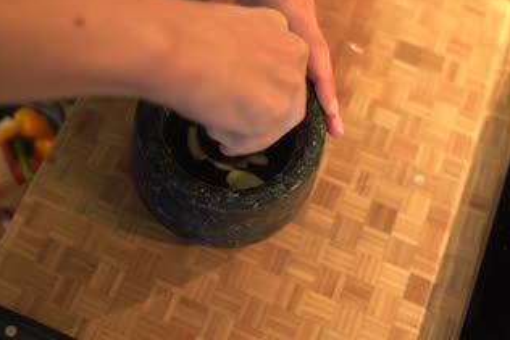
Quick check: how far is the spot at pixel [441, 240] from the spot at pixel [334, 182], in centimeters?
9.9 cm
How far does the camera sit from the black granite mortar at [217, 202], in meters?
0.694 m
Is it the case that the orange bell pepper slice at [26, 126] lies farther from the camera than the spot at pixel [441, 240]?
yes
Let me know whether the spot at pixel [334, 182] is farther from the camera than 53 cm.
yes
